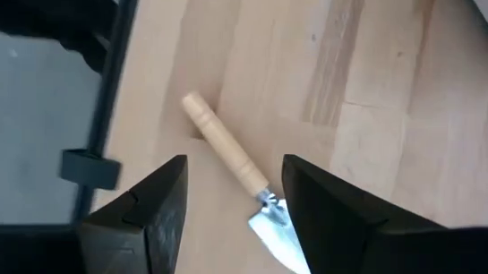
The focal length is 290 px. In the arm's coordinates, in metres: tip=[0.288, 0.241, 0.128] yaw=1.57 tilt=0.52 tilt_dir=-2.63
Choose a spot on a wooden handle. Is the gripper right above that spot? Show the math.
Wooden handle: at (235, 158)
Where the gripper would land: (261, 153)
Gap right in the picture ≈ -0.019 m
Gap up in the picture ≈ -0.004 m
Picture right, in the arm's axes = (cos(yaw), sin(yaw)) = (cos(1.57), sin(1.57)) = (0.001, 1.000)
Picture up, in the arm's axes = (-sin(yaw), cos(yaw)) = (-1.000, 0.001)
Move = gap right × picture right + gap up × picture up = -0.019 × (0.001, 1.000) + (-0.004) × (-1.000, 0.001) = (0.004, -0.019) m
Goal = tip + move = (0.288, 0.241) + (0.004, -0.019) = (0.292, 0.222) m
Length of the move = √(0.004² + (-0.019)²) = 0.019 m
Lined up (within 0.02 m)? 0.019 < 0.02, so yes
